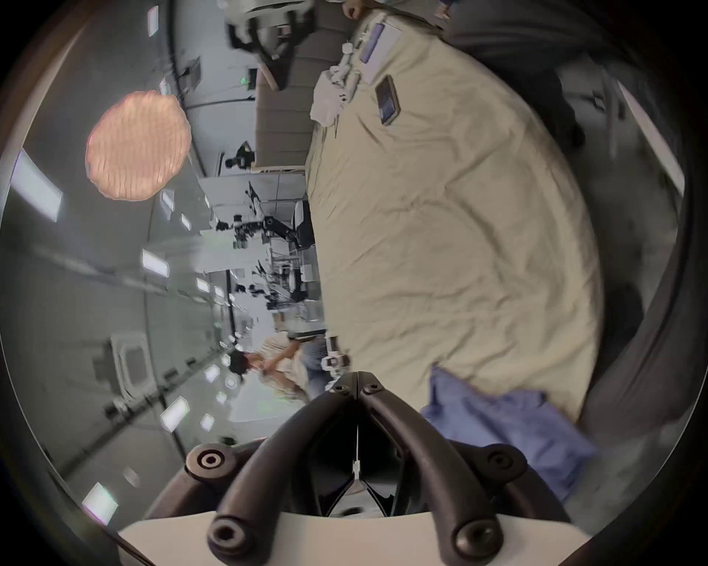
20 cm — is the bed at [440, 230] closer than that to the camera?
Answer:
no
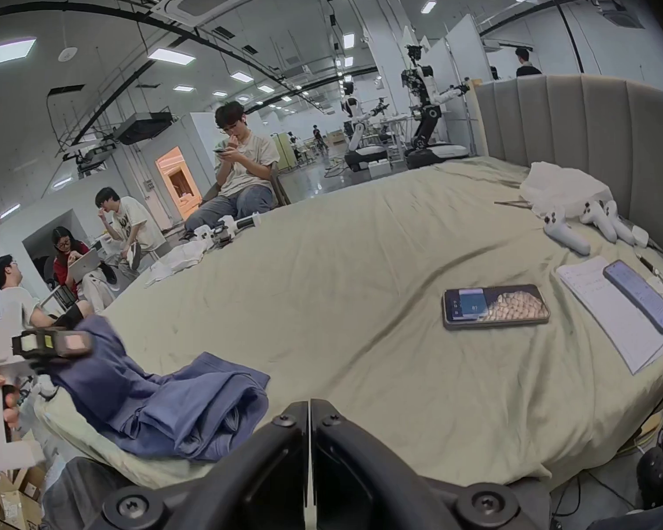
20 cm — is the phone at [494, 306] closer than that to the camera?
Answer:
no
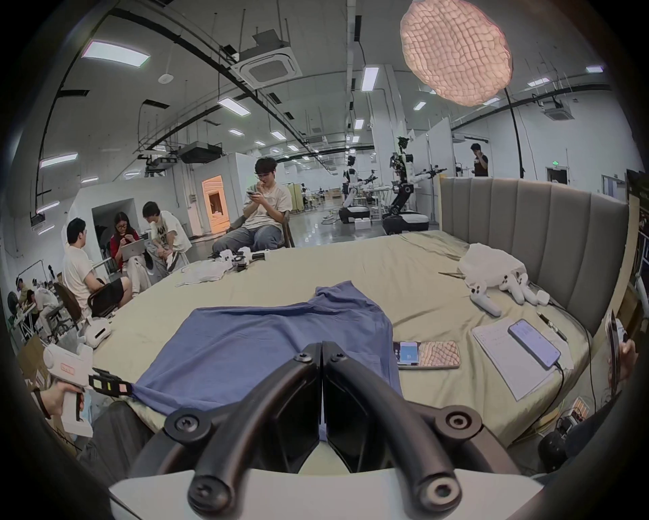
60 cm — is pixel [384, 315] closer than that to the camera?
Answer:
yes
